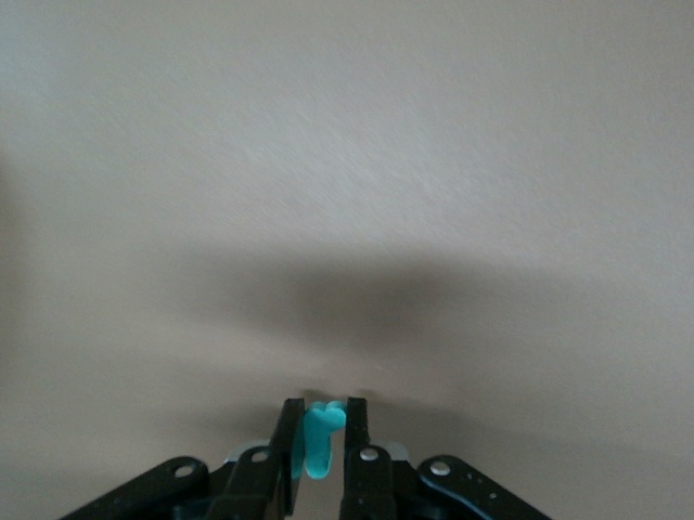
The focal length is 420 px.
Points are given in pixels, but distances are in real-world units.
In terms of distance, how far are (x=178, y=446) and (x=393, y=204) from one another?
13.4cm

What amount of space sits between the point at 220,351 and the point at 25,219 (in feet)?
0.32

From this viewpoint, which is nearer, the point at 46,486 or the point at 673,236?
the point at 673,236

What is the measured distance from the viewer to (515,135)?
15.8 cm

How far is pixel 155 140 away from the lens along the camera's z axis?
0.543 feet

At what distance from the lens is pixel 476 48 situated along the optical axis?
0.16 meters

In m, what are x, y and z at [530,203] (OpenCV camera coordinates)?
(0.069, -0.023, 0.159)

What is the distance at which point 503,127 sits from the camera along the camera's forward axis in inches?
6.21

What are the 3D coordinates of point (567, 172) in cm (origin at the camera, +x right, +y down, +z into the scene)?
(8.2, -3.5, 15.8)

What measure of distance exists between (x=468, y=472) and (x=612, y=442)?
0.308ft

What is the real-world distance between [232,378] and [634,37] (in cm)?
20.1

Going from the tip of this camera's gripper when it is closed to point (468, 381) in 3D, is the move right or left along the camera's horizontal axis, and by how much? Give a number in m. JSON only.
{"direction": "right", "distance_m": 0.057}

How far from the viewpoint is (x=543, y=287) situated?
0.530 feet

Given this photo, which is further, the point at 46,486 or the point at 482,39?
the point at 46,486

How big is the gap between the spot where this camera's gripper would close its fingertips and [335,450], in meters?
0.02

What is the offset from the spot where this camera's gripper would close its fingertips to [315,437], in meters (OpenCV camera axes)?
(-0.002, 0.000, -0.012)

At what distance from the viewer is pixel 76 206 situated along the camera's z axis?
6.67 inches

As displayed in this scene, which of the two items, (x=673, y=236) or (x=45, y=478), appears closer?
(x=673, y=236)

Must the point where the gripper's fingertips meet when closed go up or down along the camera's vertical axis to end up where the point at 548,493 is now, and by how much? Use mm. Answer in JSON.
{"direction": "down", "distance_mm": 30}

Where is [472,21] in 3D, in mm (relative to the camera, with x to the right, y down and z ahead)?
(45, -91, 155)

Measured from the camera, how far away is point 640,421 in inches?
6.44

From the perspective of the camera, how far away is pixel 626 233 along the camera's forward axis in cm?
15.8

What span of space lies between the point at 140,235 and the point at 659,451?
0.733 feet

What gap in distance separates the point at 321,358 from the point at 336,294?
27mm

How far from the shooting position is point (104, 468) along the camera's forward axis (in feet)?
0.58
